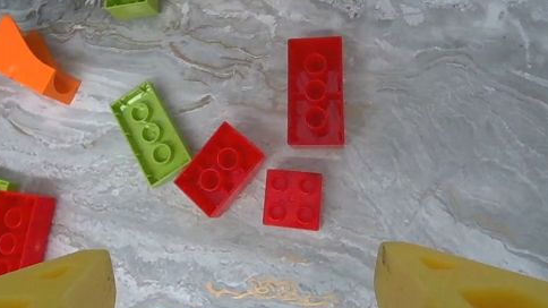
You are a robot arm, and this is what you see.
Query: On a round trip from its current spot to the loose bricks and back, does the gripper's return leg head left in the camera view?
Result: yes
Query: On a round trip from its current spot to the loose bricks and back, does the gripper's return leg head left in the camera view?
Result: yes
